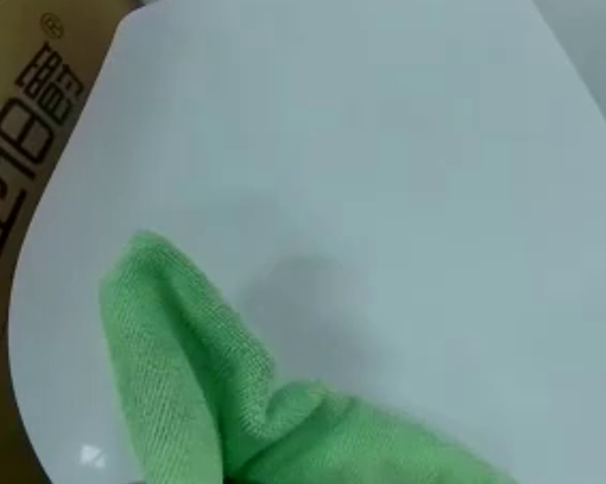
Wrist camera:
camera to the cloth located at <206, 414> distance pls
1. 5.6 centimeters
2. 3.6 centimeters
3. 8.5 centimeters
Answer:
3
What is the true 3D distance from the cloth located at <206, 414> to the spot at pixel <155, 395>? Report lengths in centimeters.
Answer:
1.7 centimeters
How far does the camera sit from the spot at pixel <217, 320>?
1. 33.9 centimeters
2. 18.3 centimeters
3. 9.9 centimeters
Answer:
3
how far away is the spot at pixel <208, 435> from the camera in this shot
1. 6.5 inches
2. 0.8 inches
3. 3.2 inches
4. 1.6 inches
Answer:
3
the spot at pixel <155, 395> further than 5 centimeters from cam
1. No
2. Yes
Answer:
2
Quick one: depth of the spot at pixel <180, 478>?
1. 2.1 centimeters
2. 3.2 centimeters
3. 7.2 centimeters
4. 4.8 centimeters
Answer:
3
